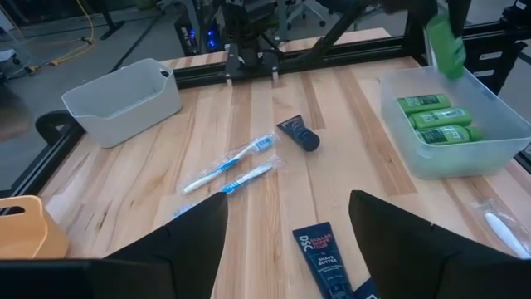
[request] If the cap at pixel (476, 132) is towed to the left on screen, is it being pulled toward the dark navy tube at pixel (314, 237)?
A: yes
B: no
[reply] A: yes
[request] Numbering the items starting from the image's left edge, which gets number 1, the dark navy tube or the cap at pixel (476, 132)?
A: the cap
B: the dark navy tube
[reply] B: the dark navy tube
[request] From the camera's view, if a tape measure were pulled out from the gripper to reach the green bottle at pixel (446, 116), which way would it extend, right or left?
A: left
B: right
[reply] B: right
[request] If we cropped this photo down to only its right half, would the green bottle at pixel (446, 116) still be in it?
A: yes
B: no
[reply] A: yes
